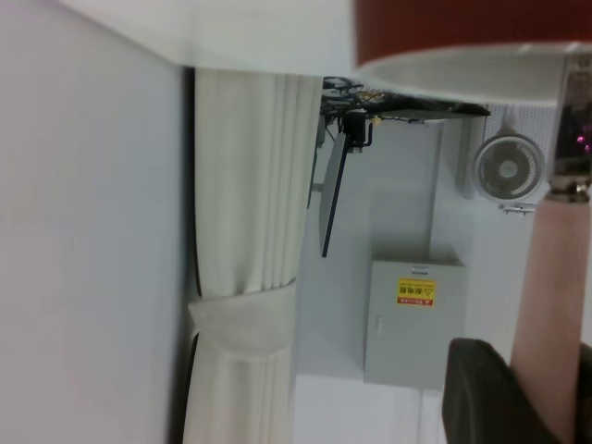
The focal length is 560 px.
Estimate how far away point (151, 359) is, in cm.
84.5
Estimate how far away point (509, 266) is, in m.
4.084
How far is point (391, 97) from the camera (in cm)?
183.8
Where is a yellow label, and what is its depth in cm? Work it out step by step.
Position in the image: (416, 291)
Endpoints: (398, 291), (435, 294)
Apparent size = √((435 - 398)² + (294 - 291)²) = 37 px
Physical size ≈ 27.5 cm
Depth = focal length × physical size / apparent size = 560 × 27.5 / 37 = 416.2 cm
